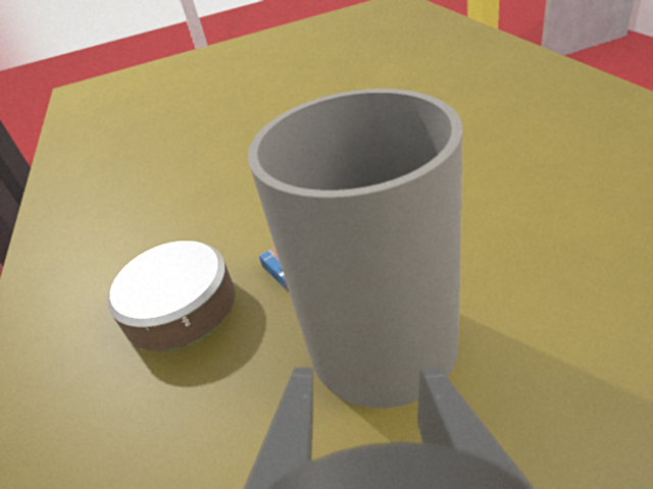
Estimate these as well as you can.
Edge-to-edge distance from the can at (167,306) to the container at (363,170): 66 millimeters
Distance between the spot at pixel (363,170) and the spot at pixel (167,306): 157 millimeters
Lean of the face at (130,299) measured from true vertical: 90°
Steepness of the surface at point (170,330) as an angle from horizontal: 90°
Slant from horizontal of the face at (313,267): 90°
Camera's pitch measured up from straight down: 51°
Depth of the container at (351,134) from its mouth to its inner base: 142 millimeters
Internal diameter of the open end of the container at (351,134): 88 millimeters
